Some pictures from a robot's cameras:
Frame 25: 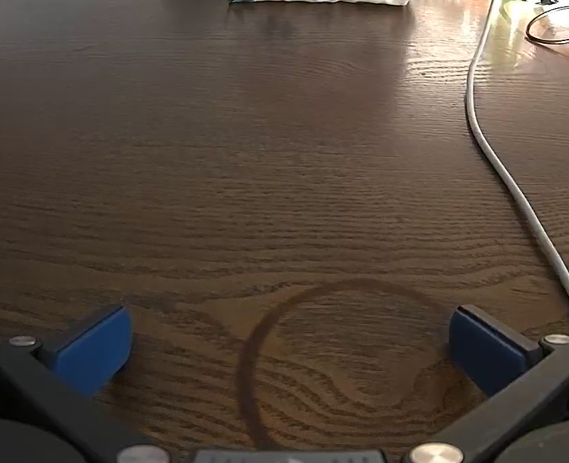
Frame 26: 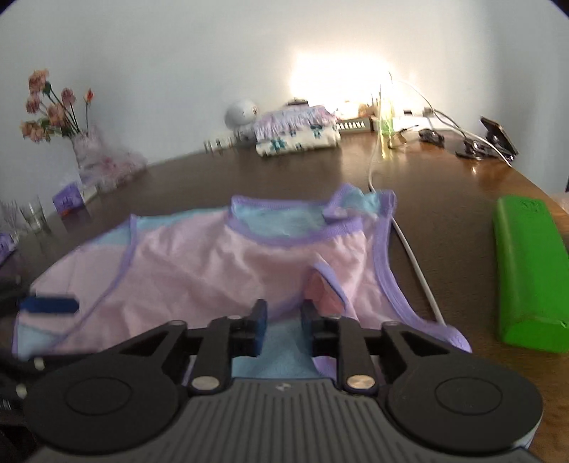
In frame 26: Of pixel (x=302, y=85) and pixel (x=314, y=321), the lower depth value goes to pixel (x=314, y=321).
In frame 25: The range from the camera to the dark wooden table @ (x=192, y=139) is 247mm.
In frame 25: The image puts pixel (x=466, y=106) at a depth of 270mm.
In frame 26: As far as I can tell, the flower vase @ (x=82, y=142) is 765mm from the camera.
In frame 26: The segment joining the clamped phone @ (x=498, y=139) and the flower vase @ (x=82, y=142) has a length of 1269mm.
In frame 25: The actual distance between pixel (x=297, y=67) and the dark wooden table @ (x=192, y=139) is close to 102mm.
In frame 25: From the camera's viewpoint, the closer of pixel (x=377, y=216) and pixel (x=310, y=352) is pixel (x=310, y=352).
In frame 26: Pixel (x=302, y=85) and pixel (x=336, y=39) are 170mm apart.
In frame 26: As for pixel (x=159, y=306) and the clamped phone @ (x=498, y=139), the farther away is the clamped phone @ (x=498, y=139).
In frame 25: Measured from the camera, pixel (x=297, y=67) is 311mm away.
